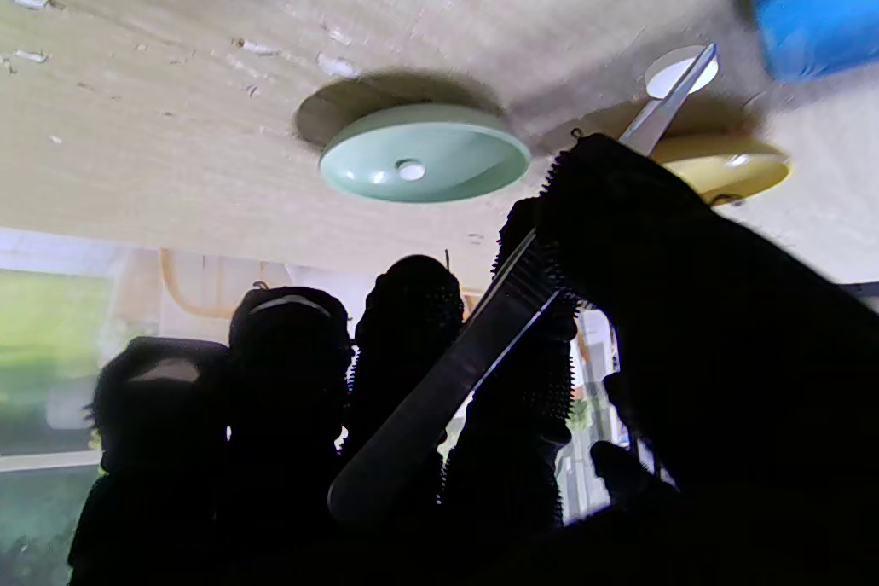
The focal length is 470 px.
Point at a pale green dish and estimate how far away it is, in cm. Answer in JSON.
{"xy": [445, 141], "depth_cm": 23.0}
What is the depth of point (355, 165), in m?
0.240
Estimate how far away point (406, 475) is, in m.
0.091
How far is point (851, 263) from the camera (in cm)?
54.3
